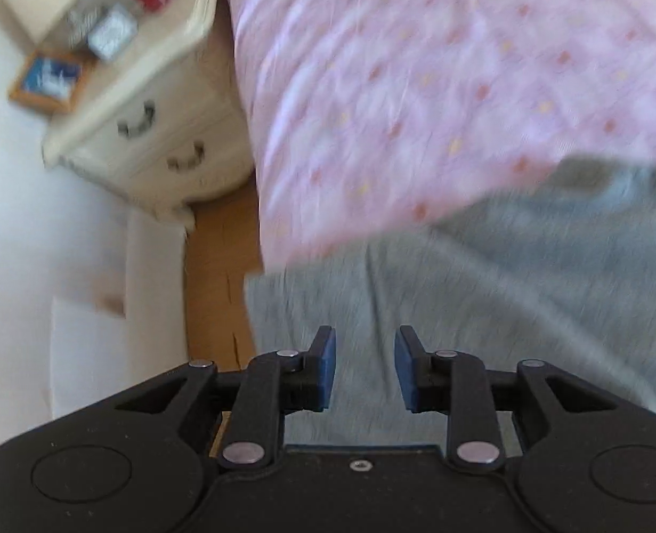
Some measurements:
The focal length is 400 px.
the spot at (290, 229) distance to camera - 0.36 meters
the spot at (572, 122) or the spot at (431, 107) in front - The spot at (572, 122)
sensor-to-spot at (161, 27) distance - 0.64 meters
deeper of the spot at (597, 124) and the spot at (193, 403) - The spot at (597, 124)
lens-to-spot at (388, 203) distance - 0.31 meters
distance the spot at (597, 124) to the spot at (290, 229) - 0.28 meters
